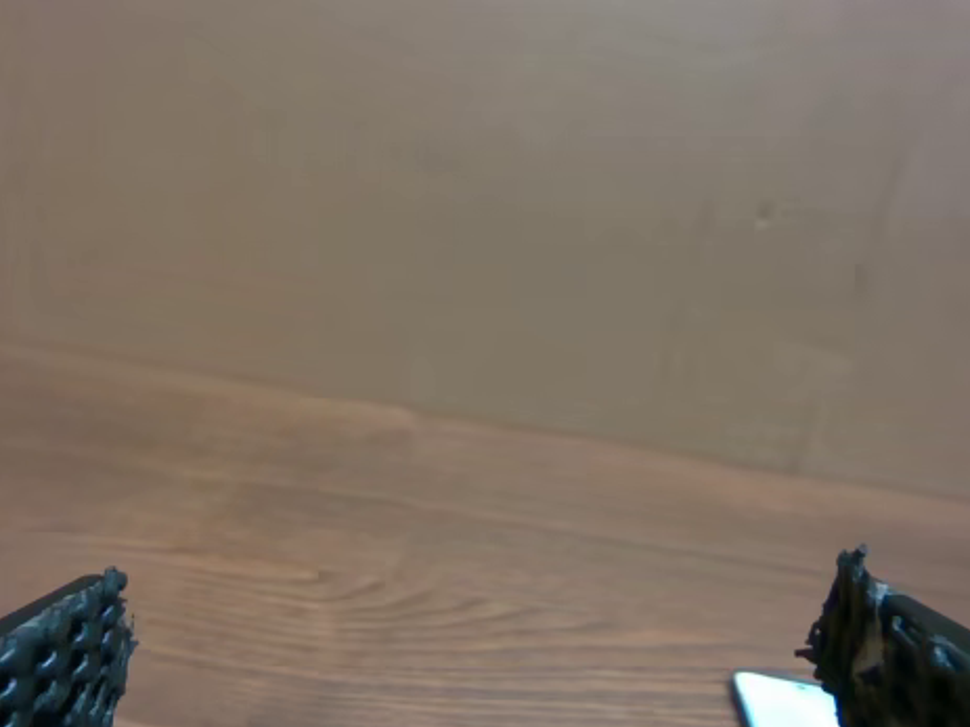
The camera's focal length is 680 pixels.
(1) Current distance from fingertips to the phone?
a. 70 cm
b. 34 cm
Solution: b.
